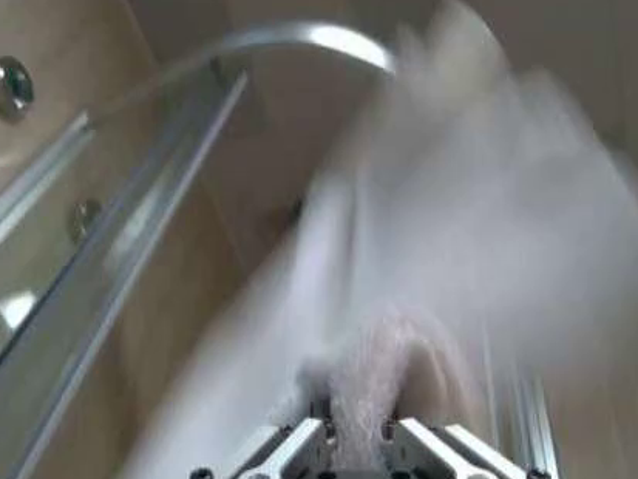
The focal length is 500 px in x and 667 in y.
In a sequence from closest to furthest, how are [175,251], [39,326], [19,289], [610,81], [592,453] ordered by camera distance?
[39,326] < [19,289] < [592,453] < [610,81] < [175,251]

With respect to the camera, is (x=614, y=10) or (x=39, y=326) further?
(x=614, y=10)

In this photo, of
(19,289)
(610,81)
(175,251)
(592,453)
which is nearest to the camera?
(19,289)

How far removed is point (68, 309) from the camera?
0.529m

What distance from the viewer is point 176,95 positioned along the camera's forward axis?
106.6 cm

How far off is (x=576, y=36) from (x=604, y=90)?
5.11 inches

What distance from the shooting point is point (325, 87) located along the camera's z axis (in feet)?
4.437

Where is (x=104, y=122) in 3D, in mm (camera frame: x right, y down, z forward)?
(-493, -200, 1161)

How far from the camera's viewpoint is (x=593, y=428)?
1085 millimetres

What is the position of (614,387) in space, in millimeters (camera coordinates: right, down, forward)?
(650, 244, 1090)

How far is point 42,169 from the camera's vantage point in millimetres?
1034

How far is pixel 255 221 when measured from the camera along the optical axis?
157.3cm

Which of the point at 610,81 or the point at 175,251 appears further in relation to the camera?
the point at 175,251

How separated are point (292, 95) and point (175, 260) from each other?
18.33 inches

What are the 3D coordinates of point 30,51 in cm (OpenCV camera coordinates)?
(-62.6, -30.5, 109.8)

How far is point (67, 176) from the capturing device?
3.525ft

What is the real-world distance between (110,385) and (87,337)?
59.4 cm

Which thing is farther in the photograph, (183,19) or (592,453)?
(183,19)

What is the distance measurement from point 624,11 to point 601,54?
0.082 meters

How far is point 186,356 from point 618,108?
3.872 feet

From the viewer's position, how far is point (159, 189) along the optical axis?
2.274 ft

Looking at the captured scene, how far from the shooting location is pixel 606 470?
3.328 ft

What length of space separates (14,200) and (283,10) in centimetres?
71.6
